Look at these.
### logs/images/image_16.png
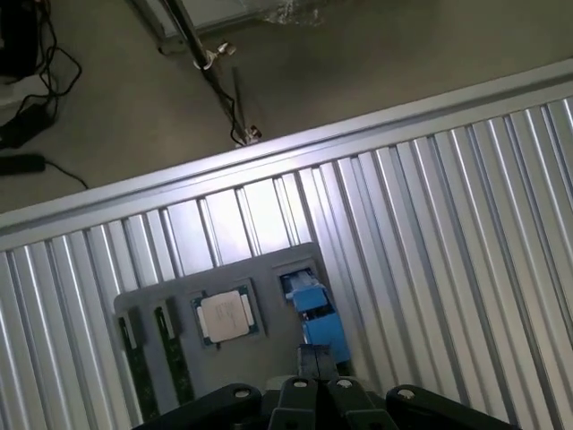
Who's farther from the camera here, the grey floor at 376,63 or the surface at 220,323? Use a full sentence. When the grey floor at 376,63 and the surface at 220,323 are compared by camera distance, the farther is the grey floor at 376,63.
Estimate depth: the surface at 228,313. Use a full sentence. As far as I can tell, the surface at 228,313 is 32.2 cm from the camera.
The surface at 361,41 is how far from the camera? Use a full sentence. As far as I can tell, the surface at 361,41 is 120.3 cm from the camera.
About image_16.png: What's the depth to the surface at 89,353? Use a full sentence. From the lens, the surface at 89,353 is about 34.2 cm away.
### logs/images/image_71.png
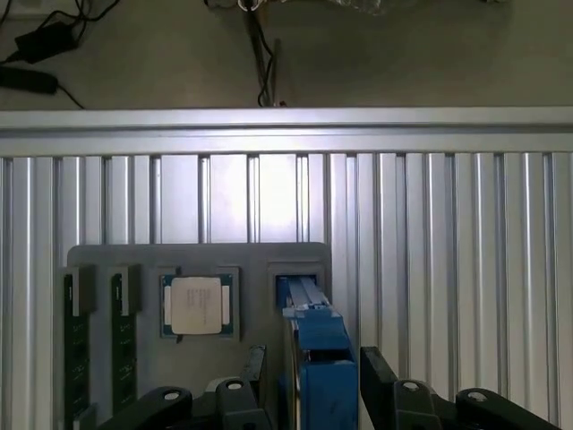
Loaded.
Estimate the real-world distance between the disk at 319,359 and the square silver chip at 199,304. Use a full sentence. The distance of the disk at 319,359 from the square silver chip at 199,304 is about 15.4 cm.
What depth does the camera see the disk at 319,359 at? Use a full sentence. In this image, the depth of the disk at 319,359 is roughly 12.3 cm.
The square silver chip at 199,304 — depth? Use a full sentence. Relative to the camera, the square silver chip at 199,304 sits at a depth of 25.7 cm.
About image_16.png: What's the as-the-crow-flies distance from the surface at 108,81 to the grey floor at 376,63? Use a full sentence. The surface at 108,81 and the grey floor at 376,63 sit about 92.0 cm from each other.
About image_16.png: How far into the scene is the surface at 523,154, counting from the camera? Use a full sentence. The surface at 523,154 appears at a camera distance of 35.1 cm.
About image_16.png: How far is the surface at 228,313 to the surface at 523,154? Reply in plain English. Straight-line distance, the surface at 228,313 to the surface at 523,154: 33.0 cm.
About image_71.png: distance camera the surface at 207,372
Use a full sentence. The distance between the lens and the surface at 207,372 is 27.1 cm.
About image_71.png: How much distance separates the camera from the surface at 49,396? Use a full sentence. Along the camera's viewing axis, the surface at 49,396 is 27.6 cm out.
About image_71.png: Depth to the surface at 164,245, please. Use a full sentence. Relative to the camera, the surface at 164,245 sits at a depth of 27.2 cm.
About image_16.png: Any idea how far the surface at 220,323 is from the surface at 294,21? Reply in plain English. Straight-line distance, the surface at 220,323 to the surface at 294,21: 107.1 cm.
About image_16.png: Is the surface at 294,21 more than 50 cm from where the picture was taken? Yes.
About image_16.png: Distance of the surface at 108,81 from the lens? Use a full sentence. The distance from the camera to the surface at 108,81 is 120.1 cm.
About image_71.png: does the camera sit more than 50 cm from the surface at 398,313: No.
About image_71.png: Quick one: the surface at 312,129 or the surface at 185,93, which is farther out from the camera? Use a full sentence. Measured from the camera, the farther of the surface at 185,93 and the surface at 312,129 is the surface at 185,93.
